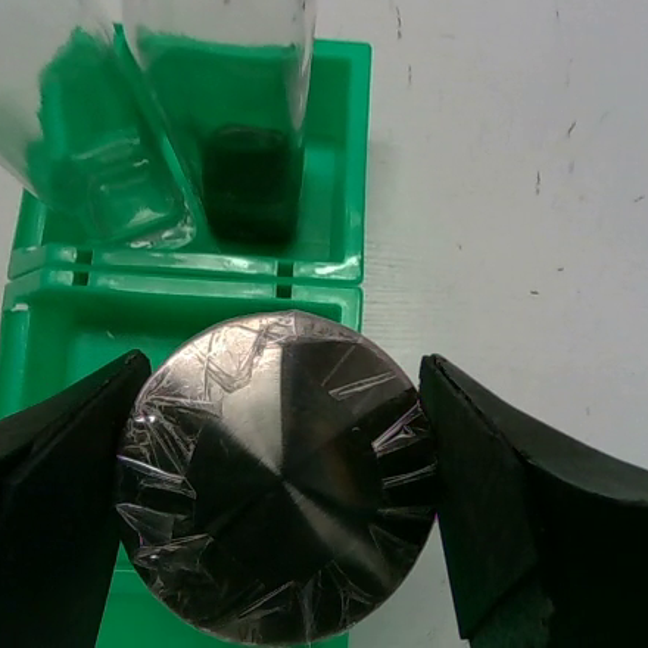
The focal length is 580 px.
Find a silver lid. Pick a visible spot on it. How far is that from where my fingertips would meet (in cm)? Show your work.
Where the fingertips would meet: pixel (286, 367), depth ≈ 14.9 cm
Silver lid: pixel (276, 485), depth ≈ 11.0 cm
Ahead = object depth − fingertip depth = 11.0 − 14.9 = -3.9 cm
Right of the fingertips ≈ 0.0 cm
Down from the fingertips ≈ 1.8 cm
Total distance = √(ahead² + right² + down²) = √((-3.9)² + 0.0² + 1.8²) = 4.3 cm
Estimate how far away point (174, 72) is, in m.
0.171
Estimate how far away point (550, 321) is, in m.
0.339
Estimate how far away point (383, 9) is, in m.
0.370
